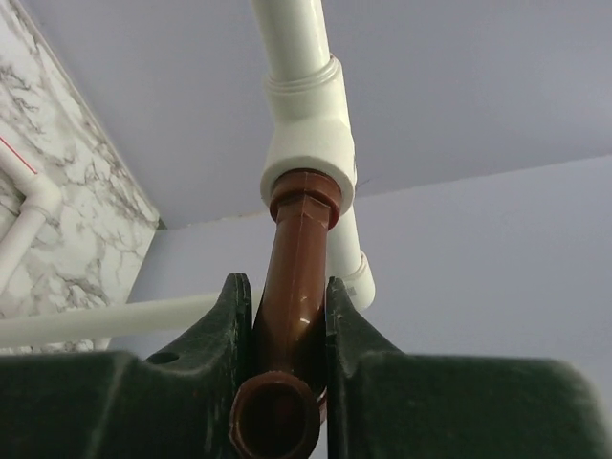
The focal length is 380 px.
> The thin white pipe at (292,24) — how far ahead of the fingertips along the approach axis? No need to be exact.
I'd say 5 centimeters.
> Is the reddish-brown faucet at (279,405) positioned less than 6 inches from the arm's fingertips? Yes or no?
Yes.
